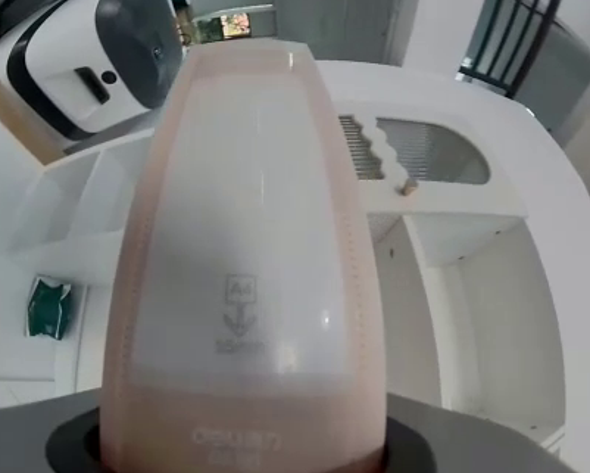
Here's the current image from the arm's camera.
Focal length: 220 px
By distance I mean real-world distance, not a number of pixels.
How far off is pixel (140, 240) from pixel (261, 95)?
Around 87 mm
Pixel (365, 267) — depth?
Around 75 mm
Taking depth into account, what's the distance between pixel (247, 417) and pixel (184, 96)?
Around 138 mm
